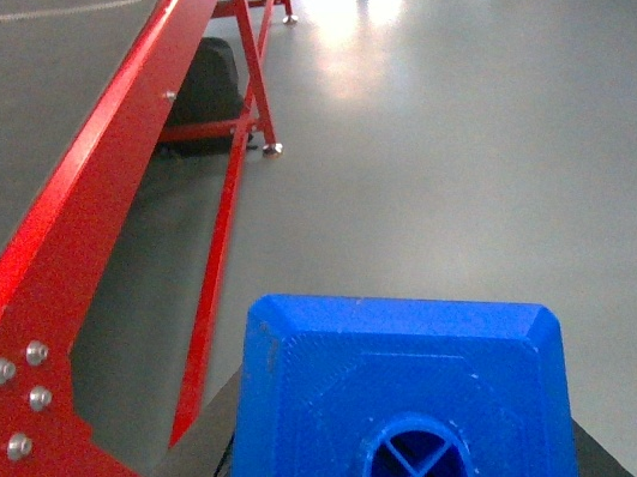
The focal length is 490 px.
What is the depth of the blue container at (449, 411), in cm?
6.7
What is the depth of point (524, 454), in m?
0.061
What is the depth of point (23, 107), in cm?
65.2
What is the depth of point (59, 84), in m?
0.693
